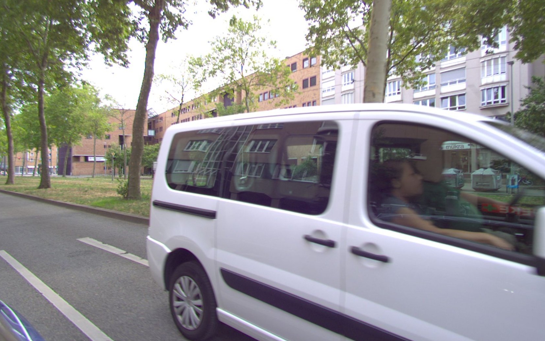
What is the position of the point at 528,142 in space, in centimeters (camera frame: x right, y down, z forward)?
(109, -11, 135)

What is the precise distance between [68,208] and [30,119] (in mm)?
65302

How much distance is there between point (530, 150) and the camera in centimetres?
132

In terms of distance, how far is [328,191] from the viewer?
146 inches

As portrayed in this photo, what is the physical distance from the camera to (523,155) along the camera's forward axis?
1.33 m

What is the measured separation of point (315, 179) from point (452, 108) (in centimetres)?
86

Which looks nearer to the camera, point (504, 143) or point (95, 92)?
point (504, 143)

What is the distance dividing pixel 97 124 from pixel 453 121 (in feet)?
178

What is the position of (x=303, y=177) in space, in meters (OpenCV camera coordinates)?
(0.20, 0.04, 2.10)

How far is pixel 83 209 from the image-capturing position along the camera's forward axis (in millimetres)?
11854

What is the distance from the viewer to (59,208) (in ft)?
43.2

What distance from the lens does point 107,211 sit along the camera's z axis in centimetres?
1065

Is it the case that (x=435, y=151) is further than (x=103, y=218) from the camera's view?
No

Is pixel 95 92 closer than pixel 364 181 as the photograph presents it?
No

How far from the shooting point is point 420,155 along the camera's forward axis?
303cm

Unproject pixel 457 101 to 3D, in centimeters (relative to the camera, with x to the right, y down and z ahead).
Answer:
(91, -33, 157)

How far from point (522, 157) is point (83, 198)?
17.1 meters

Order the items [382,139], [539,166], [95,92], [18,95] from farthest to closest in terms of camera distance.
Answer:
[95,92]
[18,95]
[382,139]
[539,166]

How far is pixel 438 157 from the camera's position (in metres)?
3.02

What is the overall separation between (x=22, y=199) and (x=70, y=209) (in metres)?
7.31

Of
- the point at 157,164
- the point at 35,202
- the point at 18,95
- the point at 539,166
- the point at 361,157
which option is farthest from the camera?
the point at 18,95

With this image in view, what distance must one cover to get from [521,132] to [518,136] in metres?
0.02

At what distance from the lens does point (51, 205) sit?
1402 centimetres
